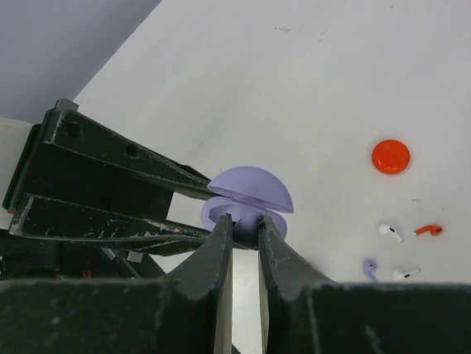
Question: What would you say the width of the round red disc at pixel (x=390, y=157) is? (Unit: centimetres) A rough figure will do.
Answer: 5

Question: Along the viewing direction, how far away is the white earbud at pixel (x=385, y=230)? (Unit: centimetres) A rough figure will do.
Answer: 42

Question: How far does the camera sit from the round red disc at pixel (x=390, y=157)? (Unit: centimetres) A rough figure will do.
Answer: 44

